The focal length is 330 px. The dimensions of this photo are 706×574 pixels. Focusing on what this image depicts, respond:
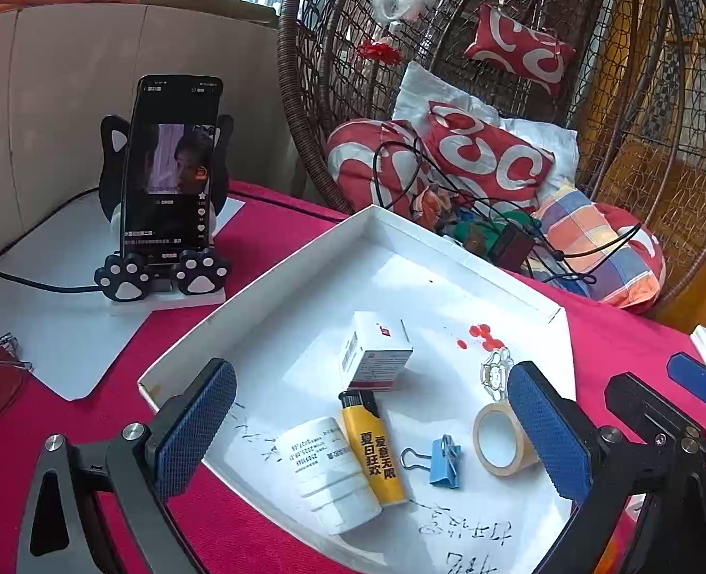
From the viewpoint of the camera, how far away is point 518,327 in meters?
0.326

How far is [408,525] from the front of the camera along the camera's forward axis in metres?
0.153

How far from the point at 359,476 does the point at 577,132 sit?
1083 mm

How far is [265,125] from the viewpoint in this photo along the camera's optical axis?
2.430 feet

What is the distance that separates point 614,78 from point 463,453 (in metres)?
1.094

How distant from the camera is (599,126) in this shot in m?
0.694

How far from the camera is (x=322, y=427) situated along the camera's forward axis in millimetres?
154

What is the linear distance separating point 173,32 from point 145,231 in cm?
34.7

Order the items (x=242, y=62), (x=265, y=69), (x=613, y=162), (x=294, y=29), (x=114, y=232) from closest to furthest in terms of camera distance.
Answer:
(x=114, y=232)
(x=294, y=29)
(x=242, y=62)
(x=265, y=69)
(x=613, y=162)

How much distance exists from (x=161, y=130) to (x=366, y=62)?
632 mm

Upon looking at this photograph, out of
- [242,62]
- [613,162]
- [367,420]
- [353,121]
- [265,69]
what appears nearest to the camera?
[367,420]

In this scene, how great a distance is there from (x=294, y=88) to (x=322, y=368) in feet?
1.123

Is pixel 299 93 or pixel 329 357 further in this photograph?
pixel 299 93

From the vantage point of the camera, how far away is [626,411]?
0.089 meters

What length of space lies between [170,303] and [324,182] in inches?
10.36

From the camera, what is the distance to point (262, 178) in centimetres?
82.3

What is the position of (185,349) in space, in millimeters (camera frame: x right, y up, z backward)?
(-97, -36, -169)

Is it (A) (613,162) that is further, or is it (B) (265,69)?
(A) (613,162)

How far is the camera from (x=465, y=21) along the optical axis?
26.43 inches

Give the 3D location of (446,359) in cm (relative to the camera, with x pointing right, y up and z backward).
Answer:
(7.9, -6.2, -26.6)

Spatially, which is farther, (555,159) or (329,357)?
(555,159)

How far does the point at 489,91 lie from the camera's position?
2.683 feet

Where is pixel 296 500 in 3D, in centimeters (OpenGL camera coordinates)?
(-3.3, -11.8, -15.3)
